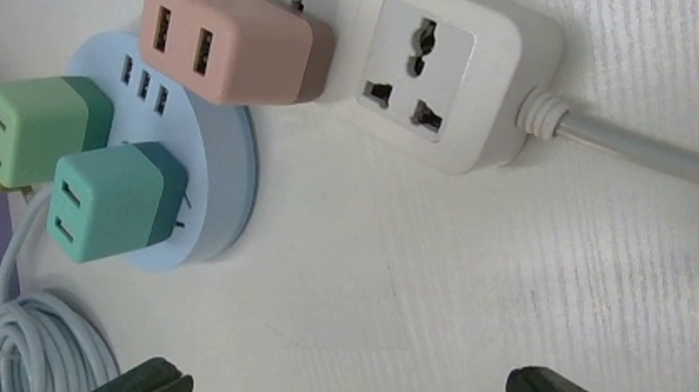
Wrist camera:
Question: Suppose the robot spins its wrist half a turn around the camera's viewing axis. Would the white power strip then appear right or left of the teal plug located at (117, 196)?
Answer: Left.

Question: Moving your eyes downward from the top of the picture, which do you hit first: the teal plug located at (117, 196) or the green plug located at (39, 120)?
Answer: The green plug.

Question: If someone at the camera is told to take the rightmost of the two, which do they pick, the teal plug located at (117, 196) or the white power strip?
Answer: The white power strip.

